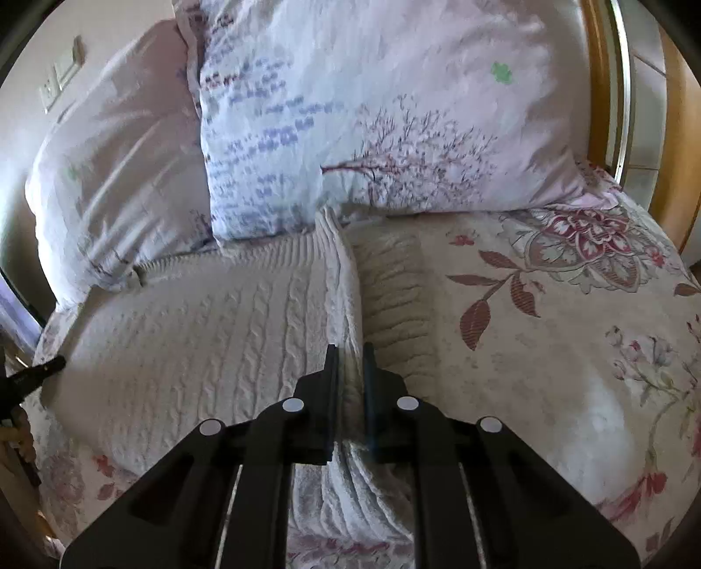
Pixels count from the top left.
range to the surface at (220, 399) - 5 in
floral bedspread position in the image - (548, 350)
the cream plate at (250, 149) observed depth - not in view
depth to the surface at (205, 80) - 8 in
